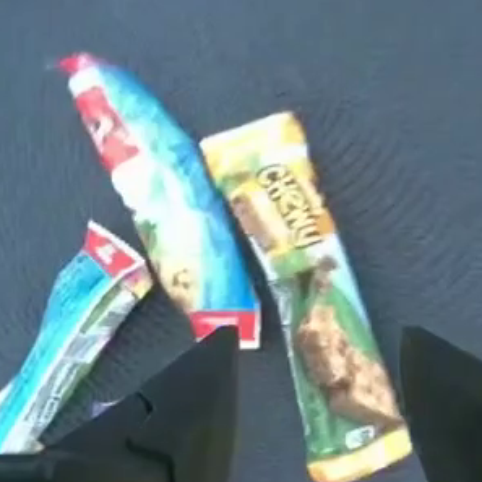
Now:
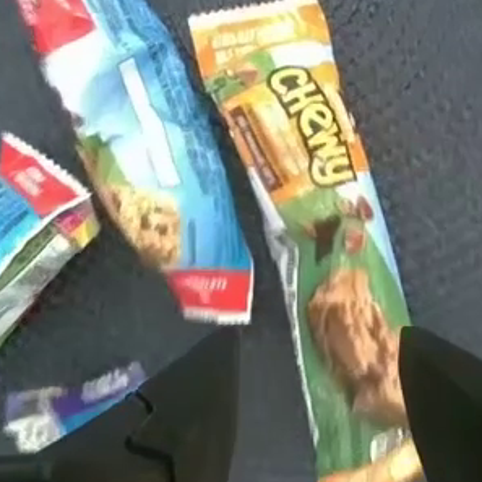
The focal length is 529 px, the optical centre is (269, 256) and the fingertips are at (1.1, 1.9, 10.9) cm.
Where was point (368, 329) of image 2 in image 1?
[337, 349]
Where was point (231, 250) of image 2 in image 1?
[240, 296]
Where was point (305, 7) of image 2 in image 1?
[283, 121]
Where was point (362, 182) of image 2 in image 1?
[329, 243]
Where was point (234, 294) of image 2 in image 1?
[244, 328]
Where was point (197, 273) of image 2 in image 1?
[213, 314]
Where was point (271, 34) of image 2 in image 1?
[259, 144]
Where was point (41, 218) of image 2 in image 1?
[112, 278]
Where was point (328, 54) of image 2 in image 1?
[303, 151]
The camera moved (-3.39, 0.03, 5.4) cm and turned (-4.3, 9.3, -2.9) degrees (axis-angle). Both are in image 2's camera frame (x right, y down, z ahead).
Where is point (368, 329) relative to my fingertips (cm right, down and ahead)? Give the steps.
Same point in image 1: (337, 349)
Lens distortion: small
Corrected for the turn = (337, 349) rotated by (4.3, -9.3, 2.9) degrees = (247, 309)
Disparity in x = 247 - 368 = -121 px
Pixels from centre = 247 - 269 = -22 px
Depth = (focal length · move right - pixels from centre · move ahead) / disparity = (529 · (-3.39) - (-22) · 5.4) / (-121) = (-1793.31 - (-118.8)) / (-121) = -1674.51 / (-121) = 13.8 cm
Right of the camera = (x - centre x) · depth / focal length = (368 - 269) · 13.8 / 529 = 2.6 cm
Down from the camera = (y - centre y) · depth / focal length = (329 - 256) · 13.8 / 529 = 1.9 cm
Offset = (right, down, depth) - fingertips = (2.6, 1.9, 13.8) - (1.1, 1.9, 10.9) = (1.5, 0.0, 2.9) cm
Between the fingers? no
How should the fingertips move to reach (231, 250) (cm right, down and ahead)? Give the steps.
Same point in image 1: (240, 296)
Lens distortion: small
Corrected for the turn = (240, 296) rotated by (4.3, -9.3, 2.9) degrees = (151, 253)
Disparity in x = 151 - 231 = -80 px
Pixels from centre = 151 - 269 = -118 px
Depth = (focal length · move right - pixels from centre · move ahead) / disparity = (529 · (-3.39) - (-118) · 5.4) / (-80) = (-1793.31 - (-637.2)) / (-80) = -1156.11 / (-80) = 14.5 cm
Right of the camera = (x - centre x) · depth / focal length = (231 - 269) · 14.5 / 529 = -1.0 cm
Down from the camera = (y - centre y) · depth / focal length = (250 - 256) · 14.5 / 529 = -0.2 cm
Offset = (right, down, depth) - fingertips = (-1.0, -0.2, 14.5) - (1.1, 1.9, 10.9) = (-2.1, -2.1, 3.6) cm
Between the fingers? no
